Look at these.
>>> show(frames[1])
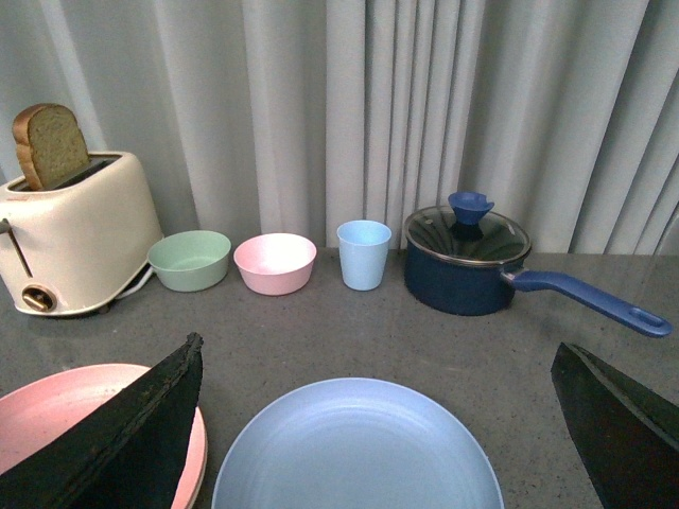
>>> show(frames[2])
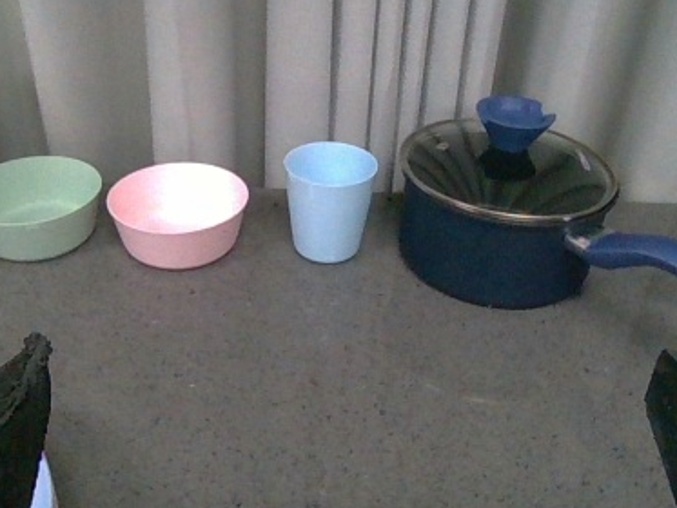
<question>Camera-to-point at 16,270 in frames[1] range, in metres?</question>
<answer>0.489 metres</answer>
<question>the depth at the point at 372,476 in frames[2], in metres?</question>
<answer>0.425 metres</answer>
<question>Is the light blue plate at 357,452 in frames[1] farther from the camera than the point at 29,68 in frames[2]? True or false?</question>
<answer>false</answer>
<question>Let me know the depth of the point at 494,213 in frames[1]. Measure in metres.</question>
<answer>0.619 metres</answer>
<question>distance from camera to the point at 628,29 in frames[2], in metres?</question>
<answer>0.647 metres</answer>
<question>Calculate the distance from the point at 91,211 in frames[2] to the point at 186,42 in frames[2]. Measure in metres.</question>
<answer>0.166 metres</answer>
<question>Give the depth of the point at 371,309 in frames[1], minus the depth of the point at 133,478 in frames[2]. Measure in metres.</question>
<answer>0.159 metres</answer>
